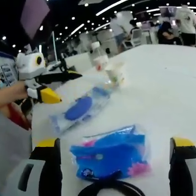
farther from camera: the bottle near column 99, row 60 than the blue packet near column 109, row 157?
Yep

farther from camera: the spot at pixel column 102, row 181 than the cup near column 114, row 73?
Nope

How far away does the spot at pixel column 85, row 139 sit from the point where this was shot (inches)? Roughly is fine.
9 in

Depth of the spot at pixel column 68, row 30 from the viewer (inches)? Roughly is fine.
155 in

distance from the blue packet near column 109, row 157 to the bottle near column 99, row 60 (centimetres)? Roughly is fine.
32 cm

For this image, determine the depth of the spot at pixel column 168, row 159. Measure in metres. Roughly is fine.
0.11 m

